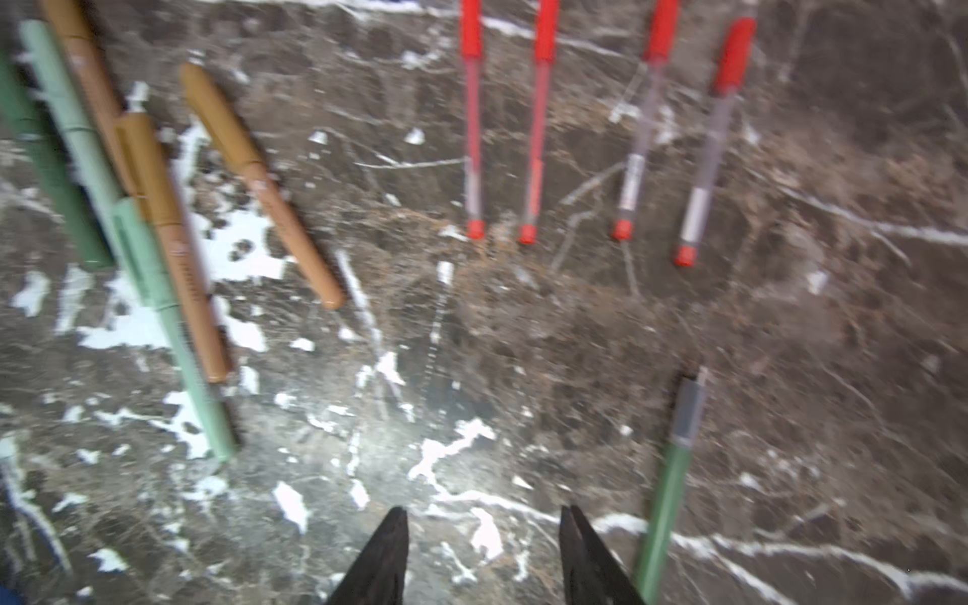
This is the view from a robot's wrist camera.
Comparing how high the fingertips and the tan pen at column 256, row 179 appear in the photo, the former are lower.
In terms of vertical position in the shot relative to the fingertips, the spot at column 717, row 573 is further down.
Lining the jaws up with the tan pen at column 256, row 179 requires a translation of 116 mm to the left and 63 mm up.
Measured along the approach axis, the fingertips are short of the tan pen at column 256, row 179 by 118 mm.
